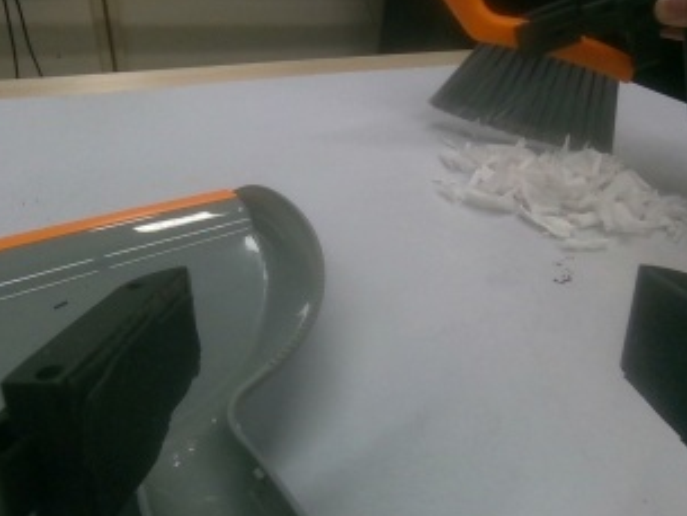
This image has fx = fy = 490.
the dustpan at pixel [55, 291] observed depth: 199 millimeters.
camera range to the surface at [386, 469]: 159 millimeters.
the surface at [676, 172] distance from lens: 378 millimeters.
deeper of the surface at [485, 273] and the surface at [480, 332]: The surface at [485, 273].
